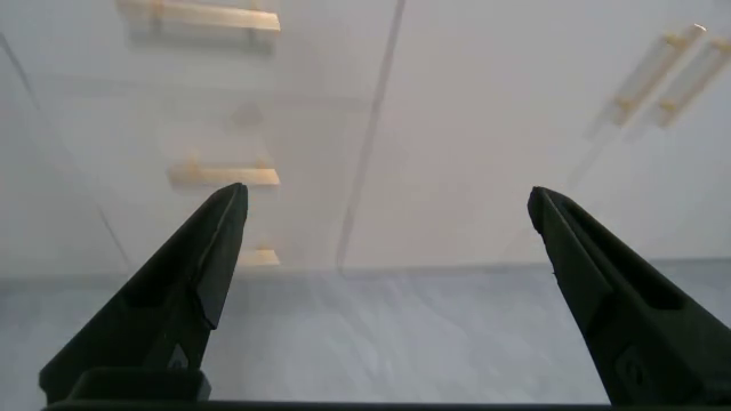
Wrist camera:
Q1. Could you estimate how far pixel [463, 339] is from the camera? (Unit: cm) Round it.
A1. It's 92 cm away.

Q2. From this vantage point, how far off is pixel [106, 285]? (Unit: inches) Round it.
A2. That's 34 in.

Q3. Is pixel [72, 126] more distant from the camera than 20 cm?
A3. Yes

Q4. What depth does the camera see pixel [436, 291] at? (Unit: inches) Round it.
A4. Estimated at 39 in.

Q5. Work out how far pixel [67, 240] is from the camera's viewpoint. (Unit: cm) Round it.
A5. About 68 cm.

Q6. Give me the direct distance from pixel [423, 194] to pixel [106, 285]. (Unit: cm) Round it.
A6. Somewhere around 76 cm.

